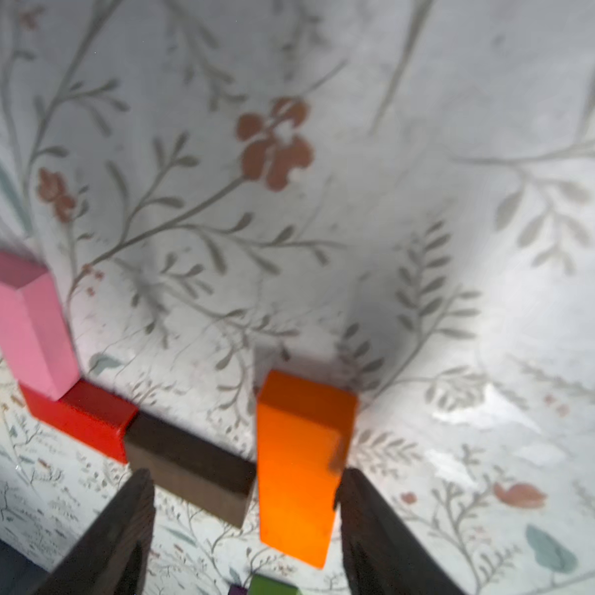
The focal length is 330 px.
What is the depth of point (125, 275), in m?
0.12
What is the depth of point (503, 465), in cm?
9.8
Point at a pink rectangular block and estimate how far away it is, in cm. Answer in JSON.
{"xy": [15, 288], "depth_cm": 12.1}
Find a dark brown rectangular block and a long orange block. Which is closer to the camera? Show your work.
Dark brown rectangular block: at (196, 469), depth ≈ 14.3 cm
Long orange block: at (305, 412), depth ≈ 10.0 cm
Comparison: 10.0 < 14.3
Answer: long orange block
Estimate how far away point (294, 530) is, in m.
0.13
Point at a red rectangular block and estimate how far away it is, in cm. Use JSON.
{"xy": [90, 414], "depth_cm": 15.4}
